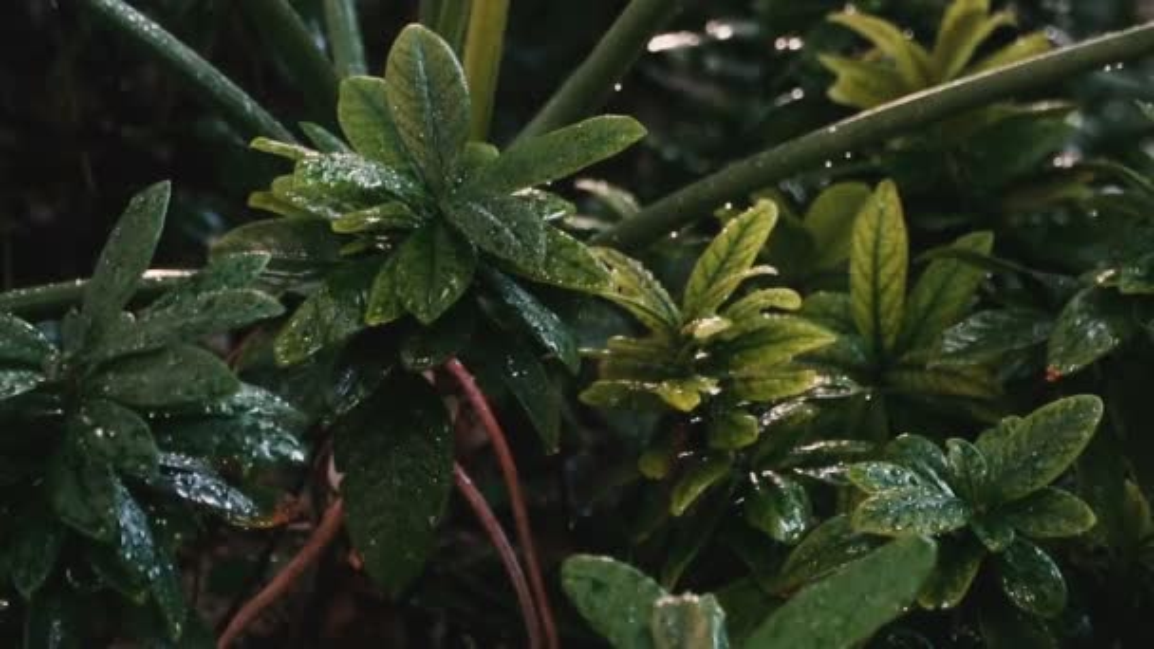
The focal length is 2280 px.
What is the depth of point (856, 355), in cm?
103.0
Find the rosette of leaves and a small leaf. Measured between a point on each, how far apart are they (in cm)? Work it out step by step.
Rosette of leaves: pixel (422, 207), depth ≈ 94.6 cm
Small leaf: pixel (395, 479), depth ≈ 94.9 cm
Offset across the image ≈ 11.3 cm
Depth offset = 94.9 - 94.6 = 0.3 cm
Distance = √(offset across the image² + depth offset²) = √(11.3² + 0.3²) = 11.3 cm
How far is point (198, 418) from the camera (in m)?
0.891
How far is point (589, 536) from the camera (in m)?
1.162
